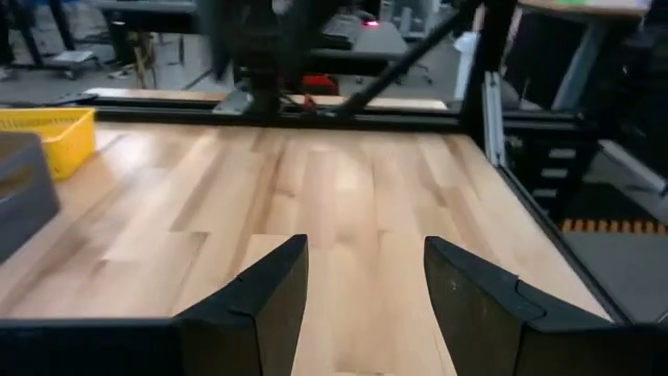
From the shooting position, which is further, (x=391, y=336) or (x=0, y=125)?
(x=0, y=125)

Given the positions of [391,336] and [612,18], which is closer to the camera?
[391,336]

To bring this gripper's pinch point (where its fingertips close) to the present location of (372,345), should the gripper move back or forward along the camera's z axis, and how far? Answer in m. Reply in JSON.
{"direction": "forward", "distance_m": 0.141}

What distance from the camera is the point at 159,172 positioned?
44.3 centimetres

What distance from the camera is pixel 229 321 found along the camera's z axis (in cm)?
5.6

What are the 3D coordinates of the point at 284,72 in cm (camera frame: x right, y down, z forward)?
(-8.6, -19.4, 55.2)

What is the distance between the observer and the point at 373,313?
273 millimetres

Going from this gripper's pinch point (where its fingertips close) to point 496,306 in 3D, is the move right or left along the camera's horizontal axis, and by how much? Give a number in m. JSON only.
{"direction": "right", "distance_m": 0.022}

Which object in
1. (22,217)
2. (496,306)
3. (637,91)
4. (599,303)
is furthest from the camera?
(637,91)

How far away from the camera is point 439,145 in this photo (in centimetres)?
54.7

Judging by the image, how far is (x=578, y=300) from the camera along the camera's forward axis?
293mm

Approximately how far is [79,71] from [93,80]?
424 mm

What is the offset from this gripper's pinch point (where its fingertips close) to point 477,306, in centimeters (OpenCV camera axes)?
(2.1, 0.6, -3.5)

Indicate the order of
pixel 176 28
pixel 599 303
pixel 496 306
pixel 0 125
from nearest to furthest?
1. pixel 496 306
2. pixel 599 303
3. pixel 0 125
4. pixel 176 28

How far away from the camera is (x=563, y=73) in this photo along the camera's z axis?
221.6 centimetres

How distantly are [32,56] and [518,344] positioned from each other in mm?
4771

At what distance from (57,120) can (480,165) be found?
1.977 ft

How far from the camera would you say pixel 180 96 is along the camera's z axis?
0.672 m

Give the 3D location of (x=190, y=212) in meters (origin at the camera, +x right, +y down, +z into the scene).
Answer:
(-0.163, 0.024, 0.376)

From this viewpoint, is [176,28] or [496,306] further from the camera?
[176,28]

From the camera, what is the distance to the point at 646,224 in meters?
1.773

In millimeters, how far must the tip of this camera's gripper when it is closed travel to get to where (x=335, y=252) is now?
226

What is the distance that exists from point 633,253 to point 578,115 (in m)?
1.439

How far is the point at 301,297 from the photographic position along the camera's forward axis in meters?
0.091

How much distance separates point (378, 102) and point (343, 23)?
0.522 m

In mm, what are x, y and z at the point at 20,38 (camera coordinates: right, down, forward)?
(-3318, -1602, 3517)

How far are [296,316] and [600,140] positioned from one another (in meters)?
0.695
